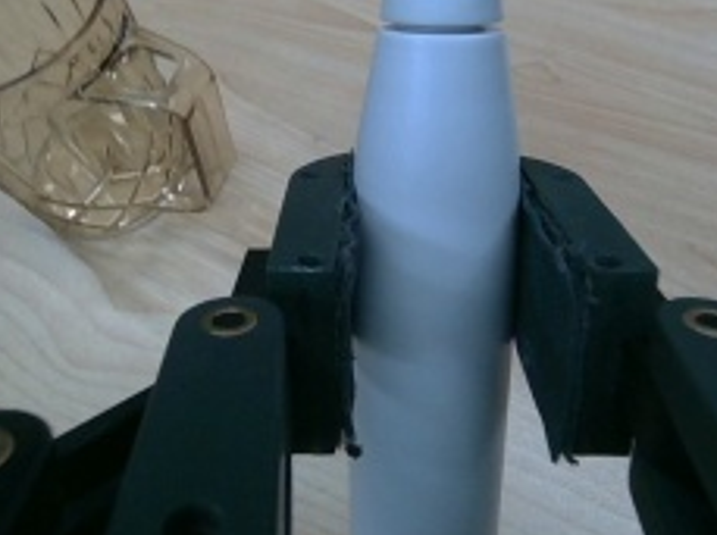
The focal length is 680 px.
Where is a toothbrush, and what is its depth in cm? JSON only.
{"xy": [436, 217], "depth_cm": 8.6}
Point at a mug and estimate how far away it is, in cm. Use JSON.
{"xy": [29, 76], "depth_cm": 18.6}
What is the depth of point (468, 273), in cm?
8.8
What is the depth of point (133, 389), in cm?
24.1
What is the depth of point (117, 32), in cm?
20.7
